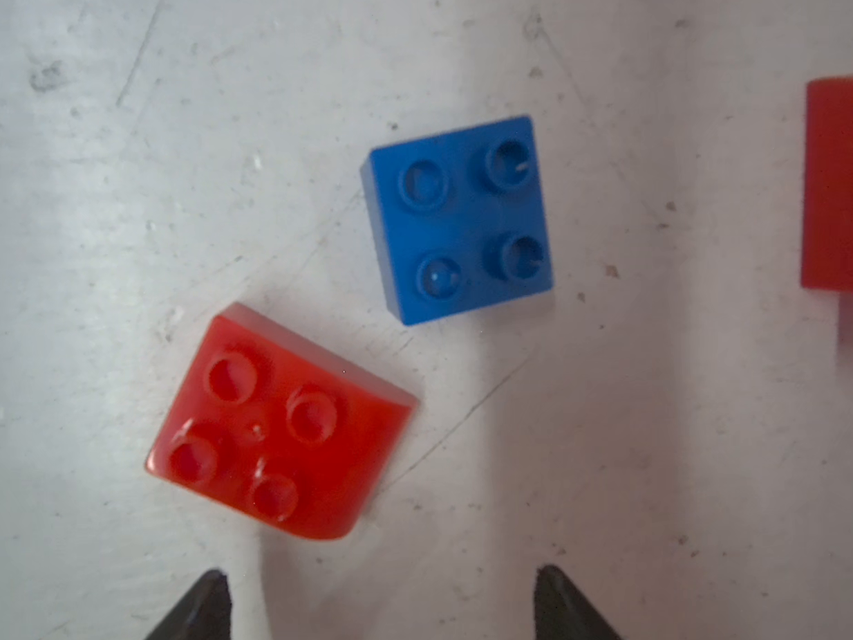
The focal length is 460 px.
Left or right: which way must the jaws travel to line up with the blue brick @ (460, 216)?
Answer:
right
Distance from the jaw tips to the loose red brick @ (276, 425) along the approach axis (cm)?
Answer:
1.2
How far ahead of the fingertips, along the approach axis, is the blue brick @ (460, 216) (cm)?
Answer:
2.9
Determine the left-right offset of the loose red brick @ (276, 425) from the fingertips. [cm] Positive means right.
Answer:
-2.3
